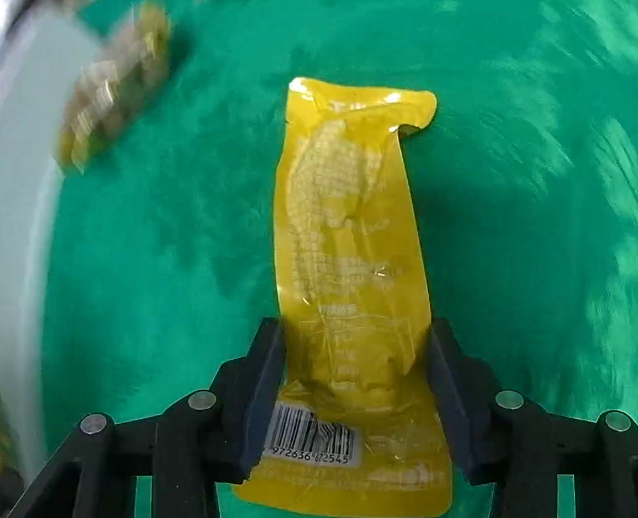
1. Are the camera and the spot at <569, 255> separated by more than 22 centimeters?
nope
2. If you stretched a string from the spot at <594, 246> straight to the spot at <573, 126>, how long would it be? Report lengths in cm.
roughly 5.0 centimeters
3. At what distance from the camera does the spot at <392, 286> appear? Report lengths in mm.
The camera is 109 millimeters from the spot at <392, 286>.
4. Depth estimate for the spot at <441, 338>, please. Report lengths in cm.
Around 9.5 centimeters.
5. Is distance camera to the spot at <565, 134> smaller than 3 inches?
nope
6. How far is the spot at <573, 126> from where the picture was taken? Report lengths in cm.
It's about 11.9 centimeters away.
